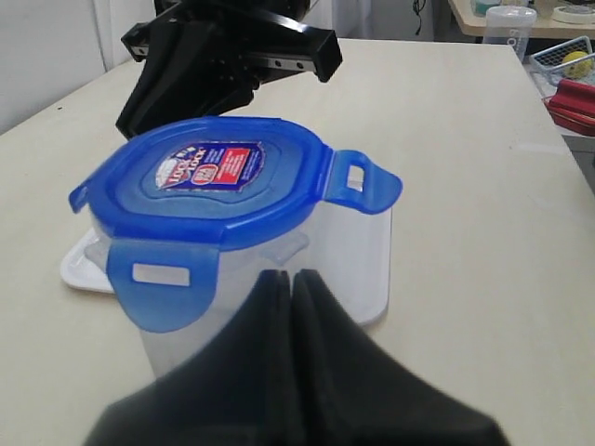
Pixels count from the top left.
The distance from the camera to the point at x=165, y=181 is 16.7 centimetres.
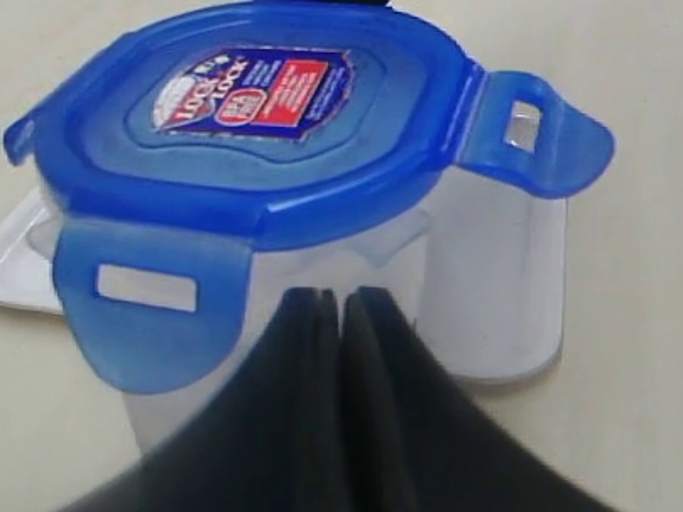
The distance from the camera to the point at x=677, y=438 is 30.6 centimetres.
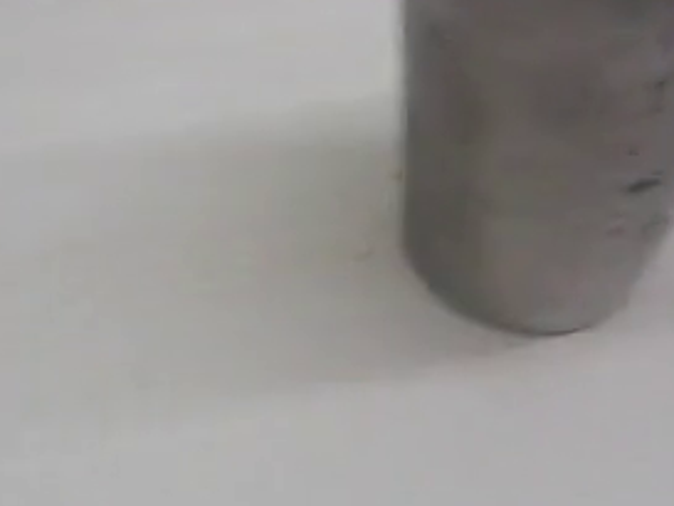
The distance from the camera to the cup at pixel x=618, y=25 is 20.7 centimetres.
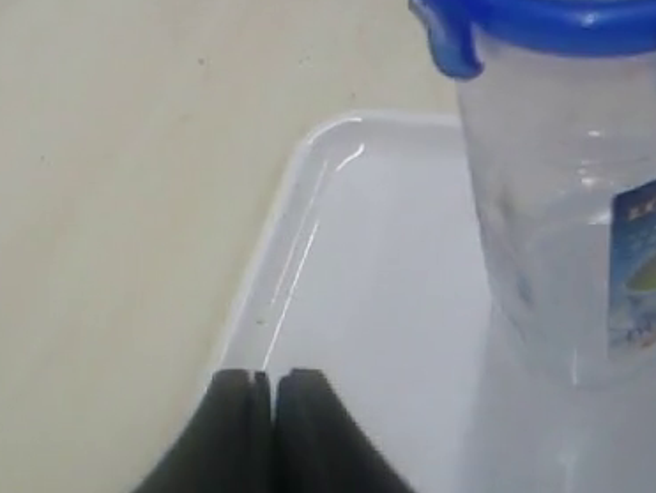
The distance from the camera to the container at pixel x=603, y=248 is 23.2 centimetres.
